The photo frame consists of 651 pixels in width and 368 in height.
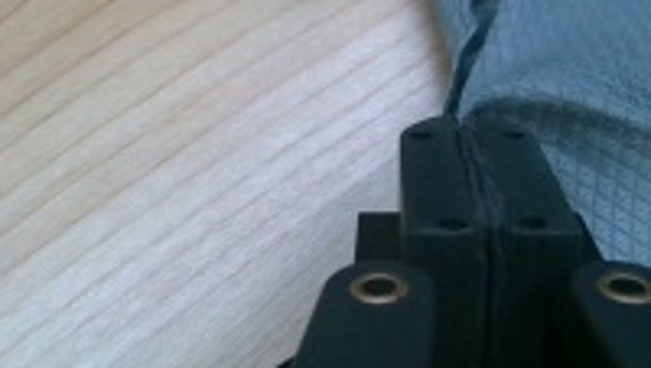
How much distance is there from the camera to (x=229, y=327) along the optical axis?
116 mm

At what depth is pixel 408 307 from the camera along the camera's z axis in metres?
0.07

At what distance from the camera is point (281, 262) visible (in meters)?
0.12

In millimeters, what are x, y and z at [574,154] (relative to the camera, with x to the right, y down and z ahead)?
(38, -4, 105)

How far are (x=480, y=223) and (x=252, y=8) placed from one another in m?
0.08

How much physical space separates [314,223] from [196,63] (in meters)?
0.04

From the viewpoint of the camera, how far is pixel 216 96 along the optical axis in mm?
134

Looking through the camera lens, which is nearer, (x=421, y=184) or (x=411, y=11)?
(x=421, y=184)

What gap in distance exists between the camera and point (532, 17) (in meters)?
0.12

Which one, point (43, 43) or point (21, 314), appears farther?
point (43, 43)

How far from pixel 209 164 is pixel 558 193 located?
67mm

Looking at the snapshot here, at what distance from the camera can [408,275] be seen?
0.239 feet

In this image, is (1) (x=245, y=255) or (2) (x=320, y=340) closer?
(2) (x=320, y=340)

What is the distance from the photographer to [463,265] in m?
0.08

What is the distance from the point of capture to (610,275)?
71mm

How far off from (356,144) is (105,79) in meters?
0.05

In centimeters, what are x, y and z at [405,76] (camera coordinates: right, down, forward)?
(1.5, -2.0, 13.0)

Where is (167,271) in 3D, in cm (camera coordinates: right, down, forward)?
(-2.6, 1.4, 12.1)

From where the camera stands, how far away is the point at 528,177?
0.09 m

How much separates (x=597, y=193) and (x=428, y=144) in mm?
28

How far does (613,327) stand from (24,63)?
0.12m

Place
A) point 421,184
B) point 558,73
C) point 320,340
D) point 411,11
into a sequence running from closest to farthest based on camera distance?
point 320,340, point 421,184, point 558,73, point 411,11

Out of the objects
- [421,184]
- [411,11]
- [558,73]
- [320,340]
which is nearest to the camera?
[320,340]
